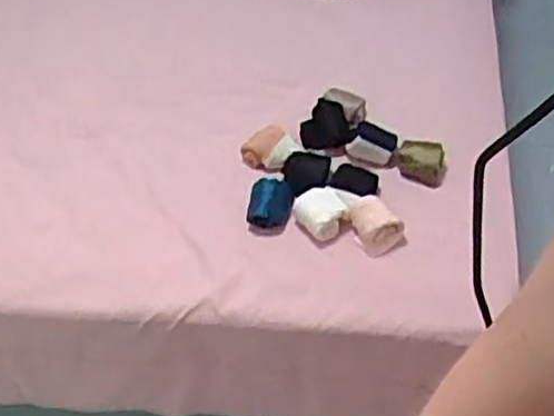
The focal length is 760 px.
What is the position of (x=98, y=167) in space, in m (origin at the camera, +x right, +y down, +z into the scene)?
(-0.275, -0.063, 1.163)

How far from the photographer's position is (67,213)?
44.13 inches

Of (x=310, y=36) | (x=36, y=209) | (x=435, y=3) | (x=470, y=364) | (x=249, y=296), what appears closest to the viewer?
(x=470, y=364)

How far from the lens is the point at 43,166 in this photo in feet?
3.786

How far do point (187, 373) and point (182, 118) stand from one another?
38.5cm

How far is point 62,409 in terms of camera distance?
1.245 metres

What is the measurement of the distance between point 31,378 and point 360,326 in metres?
0.527

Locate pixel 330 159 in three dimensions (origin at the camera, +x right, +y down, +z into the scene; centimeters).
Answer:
(7.9, -7.1, 110.8)

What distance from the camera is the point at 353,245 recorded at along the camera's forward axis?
103.8 centimetres

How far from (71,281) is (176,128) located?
0.927 ft

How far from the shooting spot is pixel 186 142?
1162 mm

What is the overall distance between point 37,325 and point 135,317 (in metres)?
0.147

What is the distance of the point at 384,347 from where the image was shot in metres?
1.003

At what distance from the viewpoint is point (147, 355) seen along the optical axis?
107.8 cm

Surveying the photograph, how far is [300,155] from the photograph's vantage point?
3.649 feet

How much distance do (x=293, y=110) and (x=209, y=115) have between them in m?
0.146

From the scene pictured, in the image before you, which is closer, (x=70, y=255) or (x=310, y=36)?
(x=70, y=255)

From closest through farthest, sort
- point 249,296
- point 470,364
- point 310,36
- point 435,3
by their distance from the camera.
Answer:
point 470,364, point 249,296, point 310,36, point 435,3

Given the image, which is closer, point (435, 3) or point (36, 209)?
point (36, 209)

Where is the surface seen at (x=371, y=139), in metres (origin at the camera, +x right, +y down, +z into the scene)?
(0.137, -0.100, 1.101)

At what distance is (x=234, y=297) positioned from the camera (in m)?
1.010

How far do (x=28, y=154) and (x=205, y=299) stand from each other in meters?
0.387

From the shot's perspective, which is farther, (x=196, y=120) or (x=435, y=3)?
(x=435, y=3)
